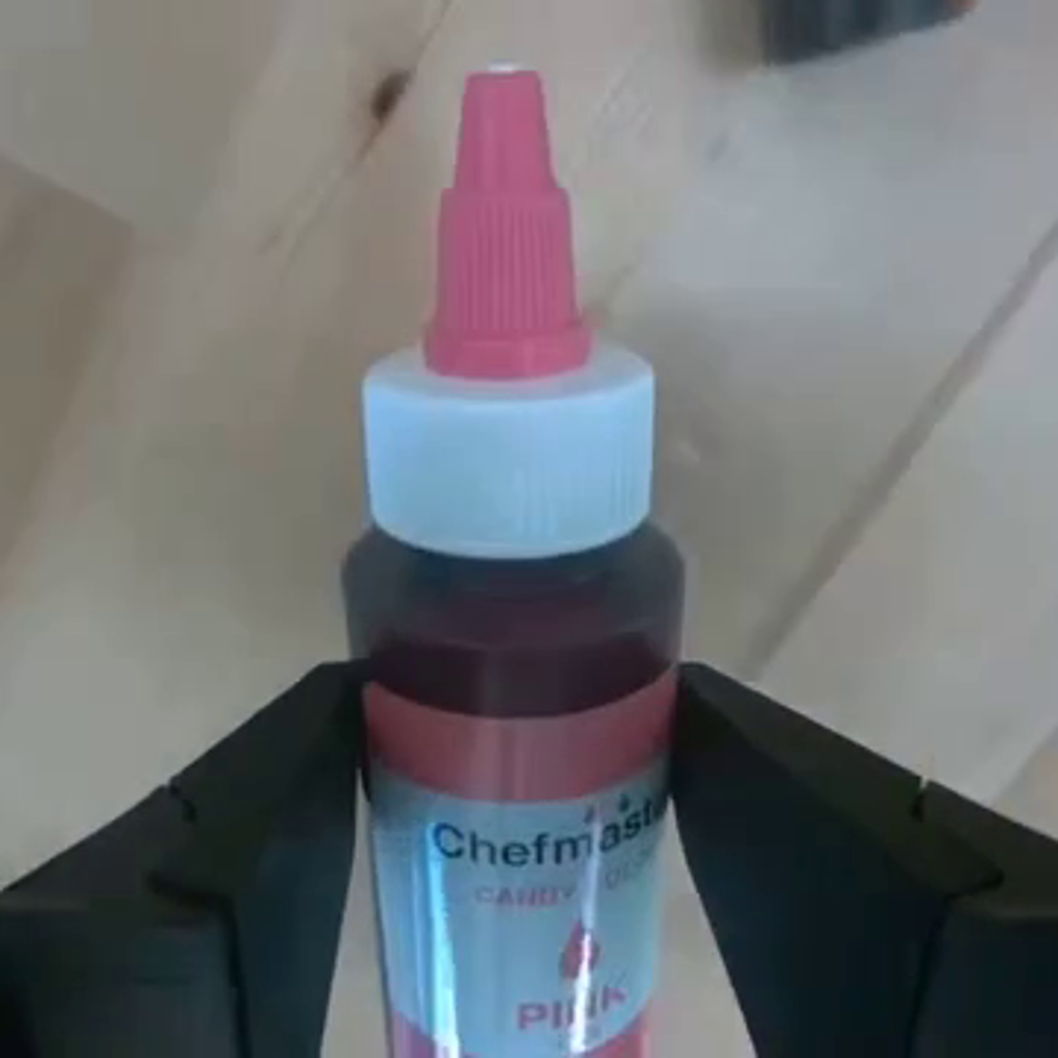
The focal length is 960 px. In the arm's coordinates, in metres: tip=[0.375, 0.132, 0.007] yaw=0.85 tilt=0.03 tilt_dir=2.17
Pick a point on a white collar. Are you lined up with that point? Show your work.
White collar: pixel (509, 462)
Spot straight below the gripper: (512, 696)
Gap right in the image ≈ -0.003 m
Gap up in the image ≈ 0.032 m
Image right, in the arm's axes = (cos(yaw), sin(yaw)) = (cos(0.85), sin(0.85)) = (0.660, 0.751)
Image up, in the arm's axes = (-sin(yaw), cos(yaw)) = (-0.751, 0.660)
Move = gap right × image right + gap up × image up = -0.003 × (0.660, 0.751) + 0.032 × (-0.751, 0.660) = (-0.026, 0.019) m
Target = tip + move = (0.375, 0.132) + (-0.026, 0.019) = (0.349, 0.151) m
Length of the move = √((-0.026)² + 0.019²) = 0.032 m
Lined up (within 0.02 m)? 0.032 ≥ 0.02, so no
